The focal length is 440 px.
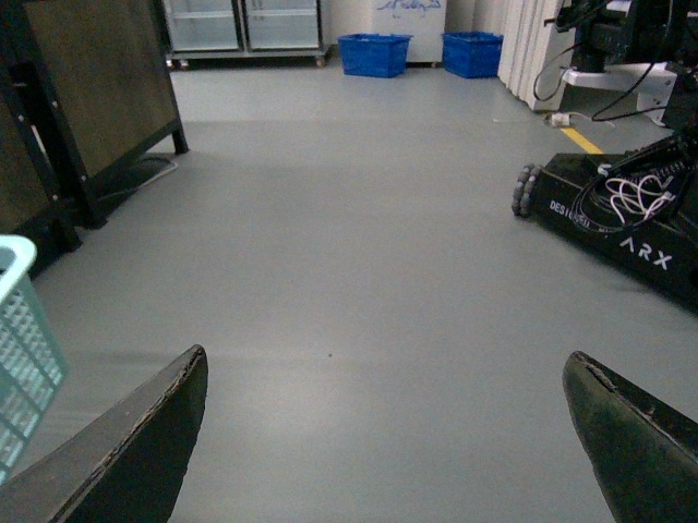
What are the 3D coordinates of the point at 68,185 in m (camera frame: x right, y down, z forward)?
(-0.813, -0.235, 1.244)

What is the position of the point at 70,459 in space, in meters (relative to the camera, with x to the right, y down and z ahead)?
(-0.042, 0.029, 0.065)

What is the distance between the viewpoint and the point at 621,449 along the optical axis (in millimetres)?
81

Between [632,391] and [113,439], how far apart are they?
9.3cm

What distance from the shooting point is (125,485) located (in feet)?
0.228

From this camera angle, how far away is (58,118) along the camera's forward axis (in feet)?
3.779

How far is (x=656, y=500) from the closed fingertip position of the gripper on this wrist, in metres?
0.055

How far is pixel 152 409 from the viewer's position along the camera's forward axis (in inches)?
2.98

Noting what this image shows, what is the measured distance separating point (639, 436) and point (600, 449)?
1.2cm

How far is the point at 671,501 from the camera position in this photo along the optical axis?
0.232 ft

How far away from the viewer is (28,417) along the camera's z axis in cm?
45.9

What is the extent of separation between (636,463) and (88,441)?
94mm

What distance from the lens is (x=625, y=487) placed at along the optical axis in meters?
0.081

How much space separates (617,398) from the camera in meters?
0.081

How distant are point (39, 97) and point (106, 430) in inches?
53.82

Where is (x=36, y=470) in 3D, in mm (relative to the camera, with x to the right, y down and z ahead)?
(-45, 29, 62)

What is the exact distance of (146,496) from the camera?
0.076m

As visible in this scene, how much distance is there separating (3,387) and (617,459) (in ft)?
1.721

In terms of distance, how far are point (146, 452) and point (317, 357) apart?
30.54 inches
